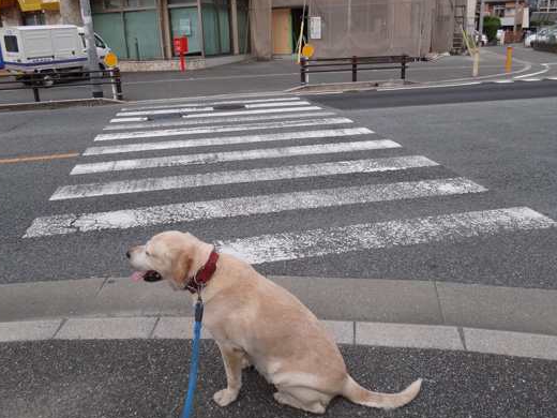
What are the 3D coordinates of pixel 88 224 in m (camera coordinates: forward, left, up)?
(5.30, 2.07, -0.17)

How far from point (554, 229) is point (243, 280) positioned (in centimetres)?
369

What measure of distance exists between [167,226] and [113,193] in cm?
147

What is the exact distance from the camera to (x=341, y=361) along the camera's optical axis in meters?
2.60

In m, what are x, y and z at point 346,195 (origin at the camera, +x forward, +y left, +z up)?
(5.97, -0.83, 0.16)

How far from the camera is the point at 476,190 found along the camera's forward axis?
6015 millimetres

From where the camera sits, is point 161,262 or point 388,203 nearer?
point 161,262

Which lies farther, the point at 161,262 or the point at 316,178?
the point at 316,178

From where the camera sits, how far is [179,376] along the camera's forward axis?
9.89ft

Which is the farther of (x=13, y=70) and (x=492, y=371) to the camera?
(x=13, y=70)

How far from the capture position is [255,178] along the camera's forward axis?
263 inches

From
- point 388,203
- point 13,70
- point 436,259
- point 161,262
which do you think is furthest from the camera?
point 13,70

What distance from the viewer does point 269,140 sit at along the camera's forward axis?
29.0ft

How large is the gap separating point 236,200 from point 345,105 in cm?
781

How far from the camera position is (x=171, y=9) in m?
26.1

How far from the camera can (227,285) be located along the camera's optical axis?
2590mm

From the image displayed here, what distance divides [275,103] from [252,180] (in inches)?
296

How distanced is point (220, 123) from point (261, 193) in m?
5.05

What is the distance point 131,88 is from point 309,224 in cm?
1602

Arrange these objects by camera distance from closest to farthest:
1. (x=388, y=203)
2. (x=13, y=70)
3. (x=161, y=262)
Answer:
(x=161, y=262)
(x=388, y=203)
(x=13, y=70)

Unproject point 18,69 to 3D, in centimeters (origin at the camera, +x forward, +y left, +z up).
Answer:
(2080, 1118, 602)

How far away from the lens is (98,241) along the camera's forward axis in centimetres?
490

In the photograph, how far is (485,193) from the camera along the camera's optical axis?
5899 mm
